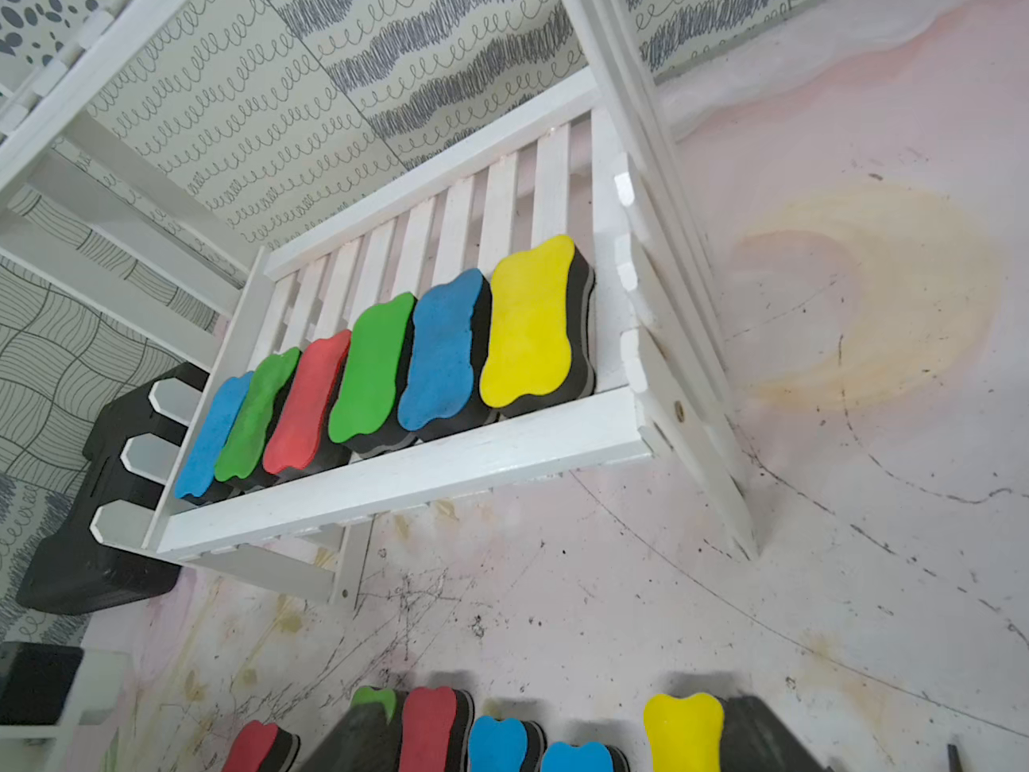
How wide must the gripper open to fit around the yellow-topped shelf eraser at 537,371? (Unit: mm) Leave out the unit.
38
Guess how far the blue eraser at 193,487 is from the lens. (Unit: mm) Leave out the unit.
280
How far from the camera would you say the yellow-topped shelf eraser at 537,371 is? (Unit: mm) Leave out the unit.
188
